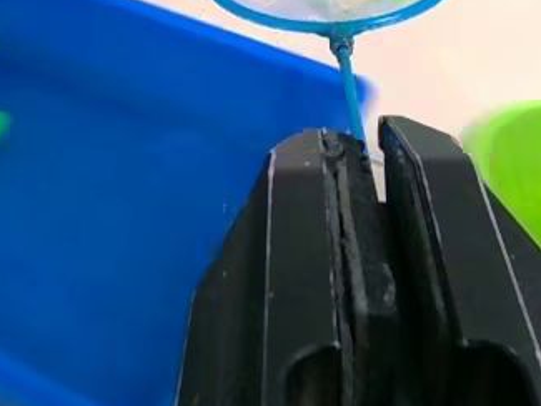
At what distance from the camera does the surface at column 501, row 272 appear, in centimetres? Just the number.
6
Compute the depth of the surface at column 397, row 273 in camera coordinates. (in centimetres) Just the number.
7
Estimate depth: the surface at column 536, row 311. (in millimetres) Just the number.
61
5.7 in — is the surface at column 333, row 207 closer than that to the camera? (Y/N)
Y
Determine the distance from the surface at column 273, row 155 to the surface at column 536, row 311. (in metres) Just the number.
0.03
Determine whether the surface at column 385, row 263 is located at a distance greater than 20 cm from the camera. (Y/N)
N
